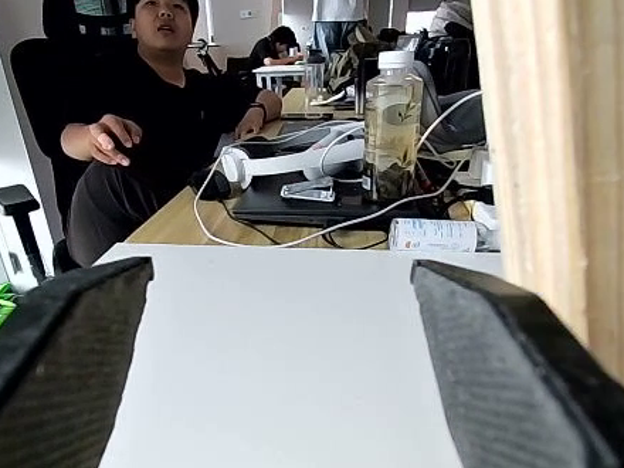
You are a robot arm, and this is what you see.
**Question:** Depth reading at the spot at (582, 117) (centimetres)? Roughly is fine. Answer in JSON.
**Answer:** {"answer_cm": 8}

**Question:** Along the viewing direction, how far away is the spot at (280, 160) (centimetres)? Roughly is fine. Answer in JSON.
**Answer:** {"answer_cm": 68}

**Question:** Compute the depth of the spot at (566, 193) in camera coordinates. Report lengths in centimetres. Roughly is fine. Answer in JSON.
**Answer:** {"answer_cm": 9}

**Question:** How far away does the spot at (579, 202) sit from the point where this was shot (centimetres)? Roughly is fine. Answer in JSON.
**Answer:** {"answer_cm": 9}

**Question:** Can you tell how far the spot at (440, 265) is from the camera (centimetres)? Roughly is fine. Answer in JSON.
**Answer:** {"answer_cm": 10}

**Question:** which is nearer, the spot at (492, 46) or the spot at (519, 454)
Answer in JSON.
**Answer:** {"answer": "spot at (519, 454)"}

